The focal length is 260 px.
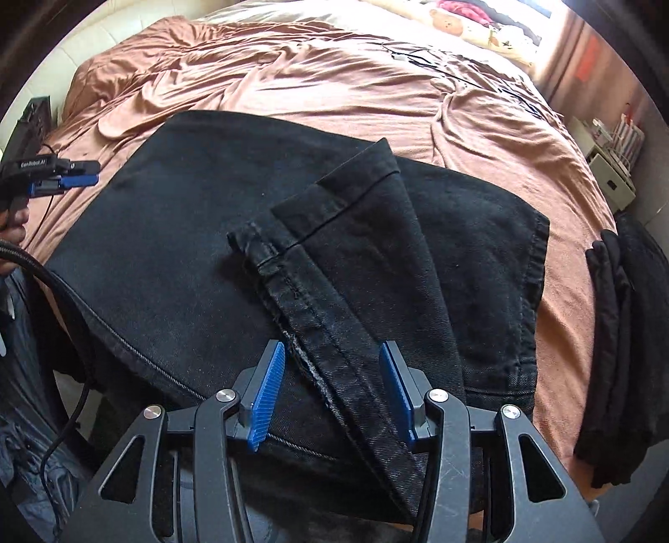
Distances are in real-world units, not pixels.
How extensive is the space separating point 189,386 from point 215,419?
8.5 cm

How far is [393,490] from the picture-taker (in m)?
0.098

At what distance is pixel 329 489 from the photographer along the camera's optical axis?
0.122 meters

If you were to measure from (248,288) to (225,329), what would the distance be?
0.031 m

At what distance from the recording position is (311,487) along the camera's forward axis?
12.3 cm

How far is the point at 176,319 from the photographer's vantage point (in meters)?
0.154

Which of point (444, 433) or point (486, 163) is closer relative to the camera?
point (444, 433)

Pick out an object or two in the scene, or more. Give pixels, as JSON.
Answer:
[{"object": "black denim pants", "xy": [208, 251]}]

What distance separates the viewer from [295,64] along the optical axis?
1.427 feet

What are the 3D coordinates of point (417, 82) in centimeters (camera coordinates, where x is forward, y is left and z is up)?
(40.8, -18.4, 42.7)

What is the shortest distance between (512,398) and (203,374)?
0.641ft

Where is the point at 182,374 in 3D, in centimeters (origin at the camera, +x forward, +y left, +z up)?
(13.5, 8.8, -5.3)

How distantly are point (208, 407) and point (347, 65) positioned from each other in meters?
0.627

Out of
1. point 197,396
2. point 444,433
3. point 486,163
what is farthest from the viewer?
point 486,163

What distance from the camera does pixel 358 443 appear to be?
0.383ft

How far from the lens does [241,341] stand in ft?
0.496

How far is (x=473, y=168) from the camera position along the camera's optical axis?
0.306 metres

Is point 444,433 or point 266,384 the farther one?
point 266,384
